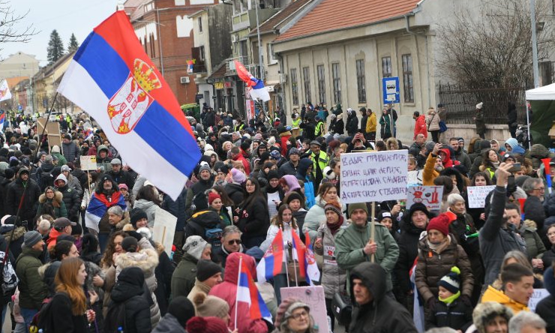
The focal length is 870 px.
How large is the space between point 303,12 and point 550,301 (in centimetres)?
4339

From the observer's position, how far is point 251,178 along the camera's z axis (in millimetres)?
12262

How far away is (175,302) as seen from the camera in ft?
20.9

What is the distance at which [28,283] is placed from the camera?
29.7 feet

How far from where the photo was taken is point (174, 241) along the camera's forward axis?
12737 mm

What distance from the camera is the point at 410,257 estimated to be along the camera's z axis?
9222mm

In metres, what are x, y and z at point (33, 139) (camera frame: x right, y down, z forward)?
(-9.97, -1.12, 35.69)

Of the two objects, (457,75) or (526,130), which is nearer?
(526,130)

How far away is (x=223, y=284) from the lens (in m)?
7.28

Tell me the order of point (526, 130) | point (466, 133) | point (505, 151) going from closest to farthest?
point (505, 151) < point (526, 130) < point (466, 133)

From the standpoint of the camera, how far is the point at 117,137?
8.16 metres

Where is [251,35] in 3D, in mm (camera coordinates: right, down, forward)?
(-1699, -8594, 57269)

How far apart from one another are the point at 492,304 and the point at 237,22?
57.0 meters

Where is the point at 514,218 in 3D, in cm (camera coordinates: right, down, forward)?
(229, 50, 843)

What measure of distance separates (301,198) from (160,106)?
3.48 metres

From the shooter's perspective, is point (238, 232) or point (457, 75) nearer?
point (238, 232)

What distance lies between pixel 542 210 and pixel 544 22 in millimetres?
27087

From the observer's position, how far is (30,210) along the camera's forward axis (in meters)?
16.2

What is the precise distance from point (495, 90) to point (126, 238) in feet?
73.7

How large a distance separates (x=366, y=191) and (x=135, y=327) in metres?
2.76

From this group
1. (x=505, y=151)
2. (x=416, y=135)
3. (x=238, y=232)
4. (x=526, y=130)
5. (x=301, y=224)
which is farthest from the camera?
(x=526, y=130)

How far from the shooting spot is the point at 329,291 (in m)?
9.39

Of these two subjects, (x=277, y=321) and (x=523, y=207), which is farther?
(x=523, y=207)
